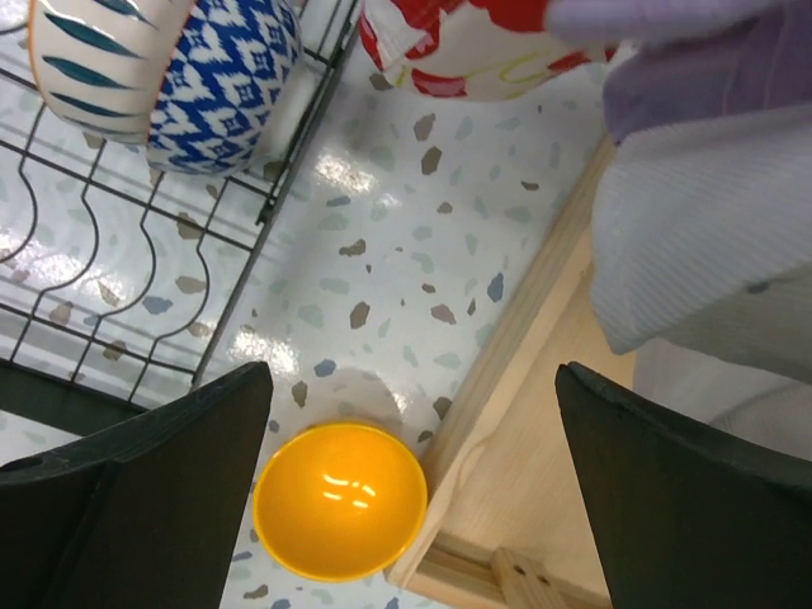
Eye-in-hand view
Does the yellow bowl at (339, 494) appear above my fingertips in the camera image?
No.
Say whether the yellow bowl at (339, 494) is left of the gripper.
Yes
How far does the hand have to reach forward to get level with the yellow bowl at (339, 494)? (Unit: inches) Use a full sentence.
The approach-axis offset between the TCP and the yellow bowl at (339, 494) is 1.8 inches.
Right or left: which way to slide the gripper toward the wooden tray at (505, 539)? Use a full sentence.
Compared with the jaws, the wooden tray at (505, 539) is off to the right.
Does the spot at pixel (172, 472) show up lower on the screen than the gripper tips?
Yes.
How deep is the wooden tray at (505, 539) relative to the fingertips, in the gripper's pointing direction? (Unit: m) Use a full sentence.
Only counting the approach direction, the wooden tray at (505, 539) is forward of the fingertip plane by 0.035 meters.
